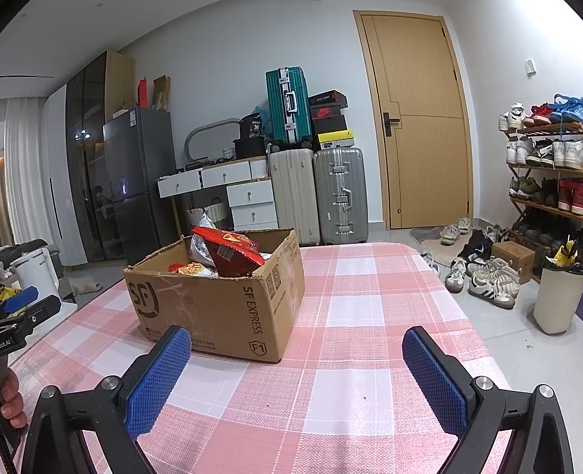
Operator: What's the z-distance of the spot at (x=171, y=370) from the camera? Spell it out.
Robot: eight centimetres
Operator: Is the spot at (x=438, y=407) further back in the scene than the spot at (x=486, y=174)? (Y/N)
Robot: N
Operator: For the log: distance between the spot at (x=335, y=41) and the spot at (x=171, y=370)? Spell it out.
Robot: two hundred eighty-six centimetres
